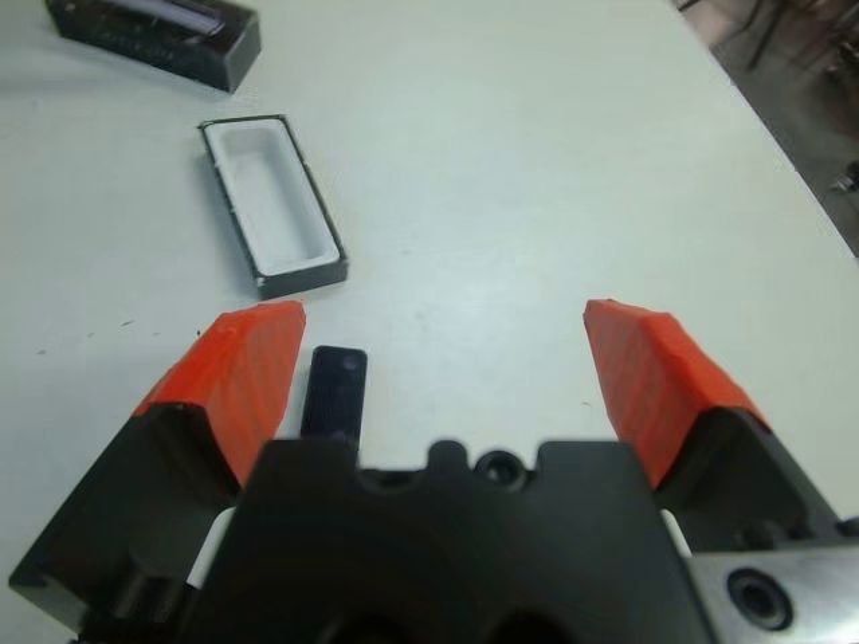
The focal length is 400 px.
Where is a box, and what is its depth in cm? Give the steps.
Location: (271, 203)
Endpoints: (245, 117), (307, 288)
Span in the image = sqrt((307 - 245)^2 + (288 - 117)^2) = 182 px
True span ≈ 10.8 cm
Depth = focal length * true span / span in the image = 400 * 10.8 / 182 = 23.7 cm
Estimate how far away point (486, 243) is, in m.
0.28
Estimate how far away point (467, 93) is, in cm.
33.2
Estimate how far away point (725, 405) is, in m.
0.07
